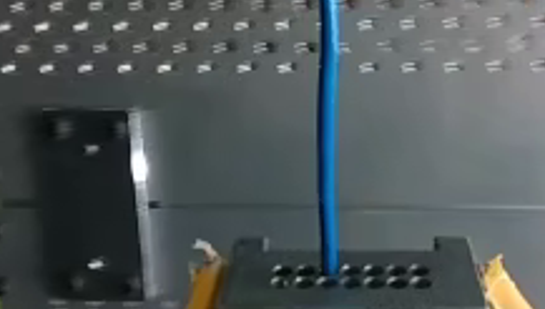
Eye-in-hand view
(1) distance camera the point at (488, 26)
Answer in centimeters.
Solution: 34.6cm
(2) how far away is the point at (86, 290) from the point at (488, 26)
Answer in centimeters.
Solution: 24.0cm
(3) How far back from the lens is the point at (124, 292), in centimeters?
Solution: 39.3cm
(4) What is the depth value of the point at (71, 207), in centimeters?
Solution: 39.5cm
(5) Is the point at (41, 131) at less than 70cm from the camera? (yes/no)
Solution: yes
